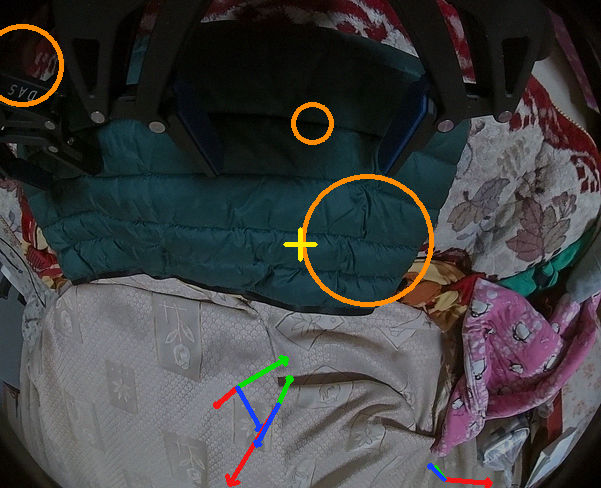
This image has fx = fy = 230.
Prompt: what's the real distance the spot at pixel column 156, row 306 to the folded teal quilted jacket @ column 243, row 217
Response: 39.9 cm

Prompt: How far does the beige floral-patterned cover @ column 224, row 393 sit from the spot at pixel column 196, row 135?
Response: 47.2 cm

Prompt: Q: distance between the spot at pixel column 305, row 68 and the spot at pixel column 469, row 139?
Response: 22.4 cm

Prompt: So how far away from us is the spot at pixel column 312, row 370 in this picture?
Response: 45.3 cm

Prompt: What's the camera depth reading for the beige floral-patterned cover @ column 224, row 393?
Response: 36.8 cm

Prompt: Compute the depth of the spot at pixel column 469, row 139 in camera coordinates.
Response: 20.0 cm

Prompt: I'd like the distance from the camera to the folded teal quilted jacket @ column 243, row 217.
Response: 15.3 cm

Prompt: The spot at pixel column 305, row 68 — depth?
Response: 9.6 cm

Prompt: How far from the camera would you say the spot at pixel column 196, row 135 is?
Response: 8.0 cm

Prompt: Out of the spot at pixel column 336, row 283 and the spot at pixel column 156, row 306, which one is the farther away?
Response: The spot at pixel column 156, row 306

